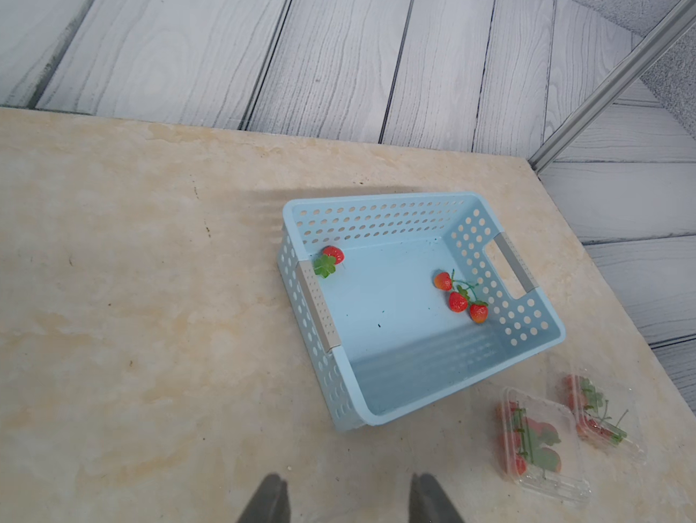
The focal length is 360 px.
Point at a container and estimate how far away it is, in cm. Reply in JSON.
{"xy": [539, 447], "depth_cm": 39.3}
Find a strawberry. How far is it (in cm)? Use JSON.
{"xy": [457, 301], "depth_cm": 46.1}
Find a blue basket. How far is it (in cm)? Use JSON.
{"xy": [393, 348], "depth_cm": 40.6}
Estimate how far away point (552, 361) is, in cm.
50.3
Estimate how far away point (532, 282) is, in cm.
42.9
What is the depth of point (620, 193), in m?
0.690
